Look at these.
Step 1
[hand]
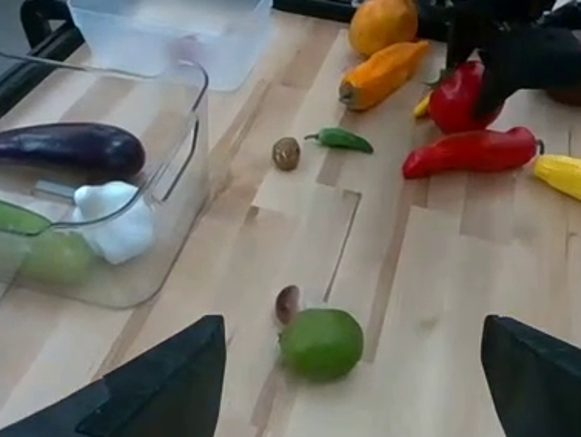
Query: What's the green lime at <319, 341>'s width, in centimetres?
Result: That'd be about 5.3 cm.
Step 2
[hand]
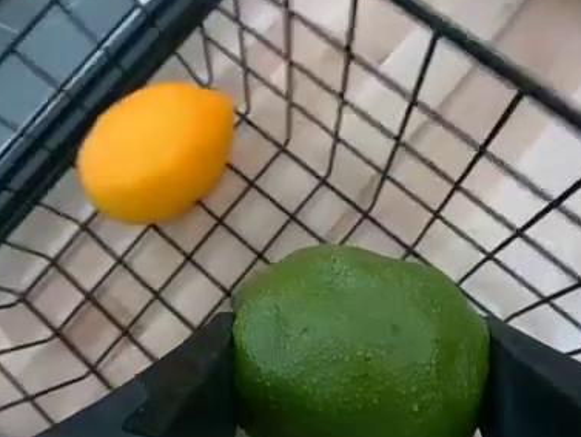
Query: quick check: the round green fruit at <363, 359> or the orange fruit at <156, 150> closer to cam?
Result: The closer one is the round green fruit.
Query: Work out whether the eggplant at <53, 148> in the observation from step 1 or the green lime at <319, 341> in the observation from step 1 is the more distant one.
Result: That would be the eggplant.
